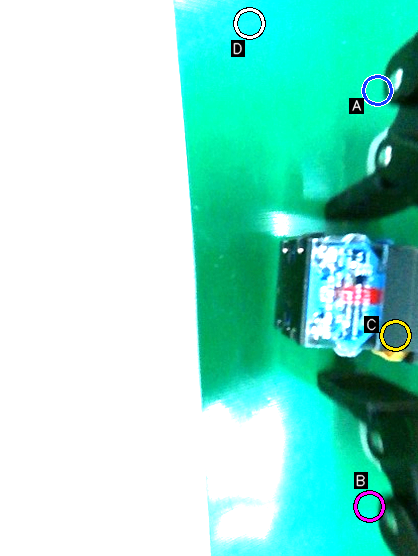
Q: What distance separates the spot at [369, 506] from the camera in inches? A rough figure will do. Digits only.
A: 6
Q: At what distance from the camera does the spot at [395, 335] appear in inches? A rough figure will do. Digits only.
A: 5
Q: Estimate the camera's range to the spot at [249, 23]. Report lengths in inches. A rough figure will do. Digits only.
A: 5
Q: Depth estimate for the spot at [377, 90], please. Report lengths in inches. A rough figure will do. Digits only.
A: 5
